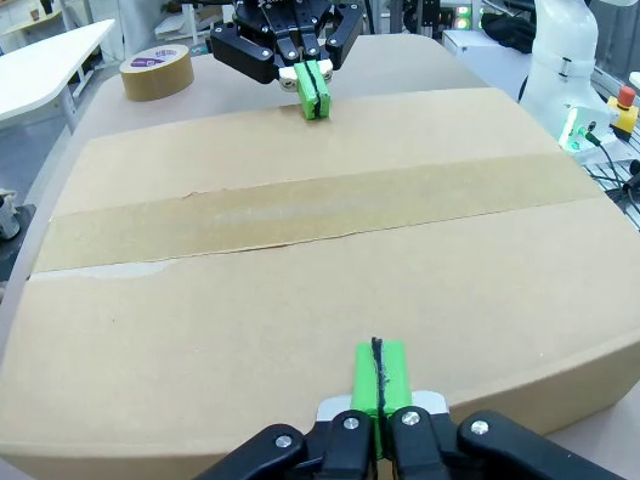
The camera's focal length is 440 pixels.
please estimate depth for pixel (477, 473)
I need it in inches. 3.5
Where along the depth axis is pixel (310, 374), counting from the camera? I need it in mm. 164
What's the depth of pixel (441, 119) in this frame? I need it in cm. 30.1
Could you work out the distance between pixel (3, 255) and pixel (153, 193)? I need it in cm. 117.1
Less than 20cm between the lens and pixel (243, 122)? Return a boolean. false
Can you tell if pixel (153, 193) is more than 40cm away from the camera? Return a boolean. false
